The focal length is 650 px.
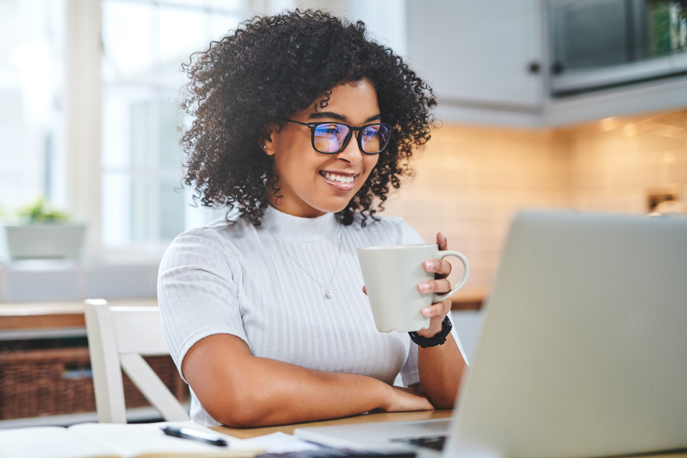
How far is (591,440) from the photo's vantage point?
0.64 meters

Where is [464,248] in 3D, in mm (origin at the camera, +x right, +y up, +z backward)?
(539, -89, -2908)

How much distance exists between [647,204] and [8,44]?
263cm

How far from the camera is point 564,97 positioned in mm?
2686

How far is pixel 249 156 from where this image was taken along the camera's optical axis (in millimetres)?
1262

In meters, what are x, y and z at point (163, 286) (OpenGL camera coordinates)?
(-0.29, -0.09, -1.04)

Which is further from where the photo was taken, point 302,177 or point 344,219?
point 344,219

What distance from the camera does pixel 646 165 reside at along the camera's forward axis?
2.71m

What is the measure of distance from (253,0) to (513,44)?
1.12 meters

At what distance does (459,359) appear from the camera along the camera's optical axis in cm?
113

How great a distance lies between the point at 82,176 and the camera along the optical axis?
2.53m

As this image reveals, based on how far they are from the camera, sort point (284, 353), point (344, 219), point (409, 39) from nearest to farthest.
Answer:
point (284, 353) → point (344, 219) → point (409, 39)

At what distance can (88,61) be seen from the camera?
2.52 metres

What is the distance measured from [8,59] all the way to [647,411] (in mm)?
2567

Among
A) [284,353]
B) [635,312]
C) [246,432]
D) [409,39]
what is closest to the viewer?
[635,312]

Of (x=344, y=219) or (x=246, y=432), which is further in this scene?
(x=344, y=219)

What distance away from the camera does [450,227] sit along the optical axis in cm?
288

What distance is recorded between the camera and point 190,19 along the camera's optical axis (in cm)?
273

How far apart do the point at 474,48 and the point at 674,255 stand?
2095 millimetres

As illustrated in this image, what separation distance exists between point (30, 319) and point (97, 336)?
77 centimetres

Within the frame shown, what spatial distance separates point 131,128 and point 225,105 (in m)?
1.55

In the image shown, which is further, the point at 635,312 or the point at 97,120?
the point at 97,120

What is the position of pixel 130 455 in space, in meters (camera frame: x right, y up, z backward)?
(-0.20, -0.21, -0.60)
